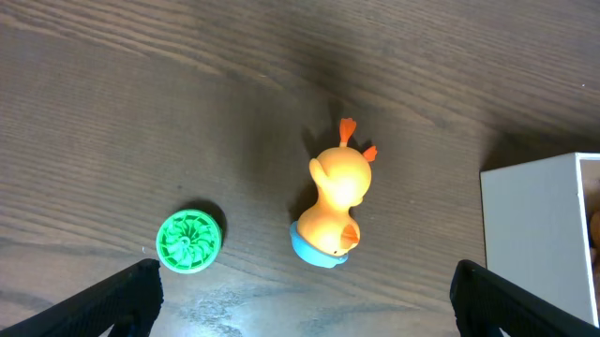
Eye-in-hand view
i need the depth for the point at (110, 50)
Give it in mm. Estimated at 292 millimetres.
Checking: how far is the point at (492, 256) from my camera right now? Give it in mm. Roughly 292 millimetres.
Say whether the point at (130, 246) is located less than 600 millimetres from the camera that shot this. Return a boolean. true
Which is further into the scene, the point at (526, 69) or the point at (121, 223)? The point at (526, 69), it's more distant.
